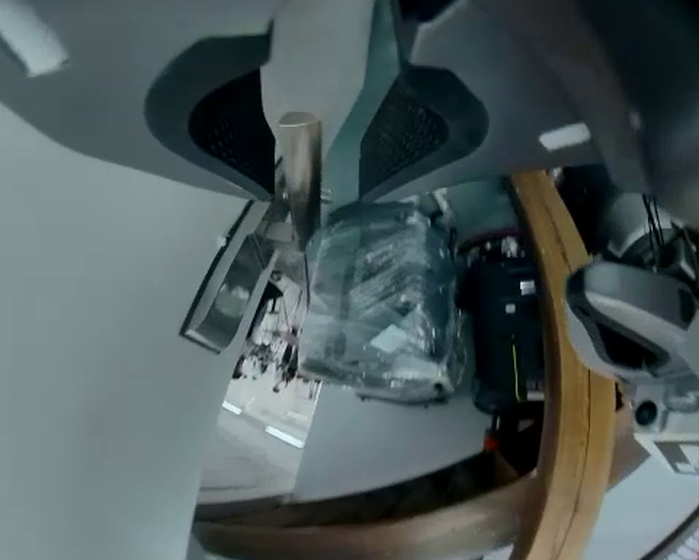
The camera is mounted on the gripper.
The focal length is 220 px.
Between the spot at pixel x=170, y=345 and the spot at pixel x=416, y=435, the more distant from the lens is the spot at pixel x=416, y=435.
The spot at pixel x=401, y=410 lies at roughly 1.82 m from the camera.
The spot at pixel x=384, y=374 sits 0.79 m from the camera.
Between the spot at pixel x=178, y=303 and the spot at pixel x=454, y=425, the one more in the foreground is the spot at pixel x=178, y=303.
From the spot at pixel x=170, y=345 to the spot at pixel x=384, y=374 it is 0.79 m.
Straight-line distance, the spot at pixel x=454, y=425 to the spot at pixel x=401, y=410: 0.48 m.
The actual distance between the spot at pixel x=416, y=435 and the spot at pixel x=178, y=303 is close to 2.19 m.
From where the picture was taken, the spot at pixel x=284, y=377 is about 4.28 m away.
